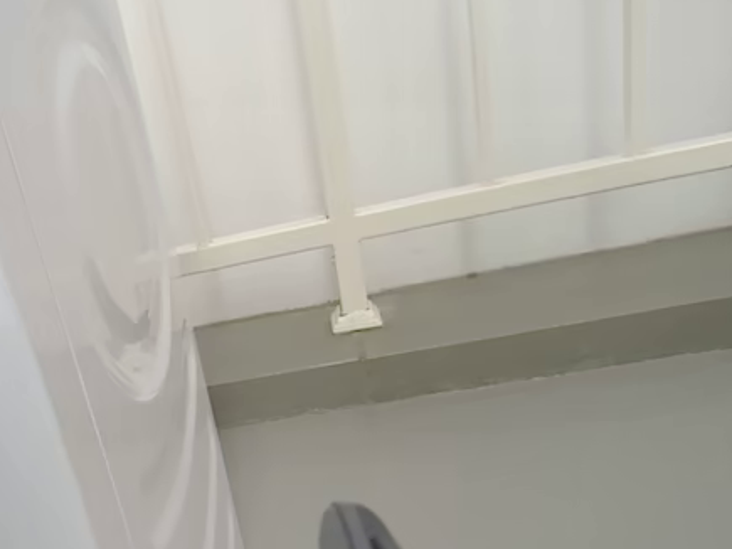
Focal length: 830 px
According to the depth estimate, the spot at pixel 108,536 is 38.5 cm from the camera.
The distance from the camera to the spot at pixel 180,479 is 56.1 cm.
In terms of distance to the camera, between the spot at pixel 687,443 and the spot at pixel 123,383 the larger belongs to the spot at pixel 687,443.
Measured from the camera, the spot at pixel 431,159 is 117.6 cm away.
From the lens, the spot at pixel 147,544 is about 45.2 cm away.
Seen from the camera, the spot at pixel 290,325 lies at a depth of 119.4 cm.
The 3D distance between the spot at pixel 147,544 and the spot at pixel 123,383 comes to 9.7 cm.
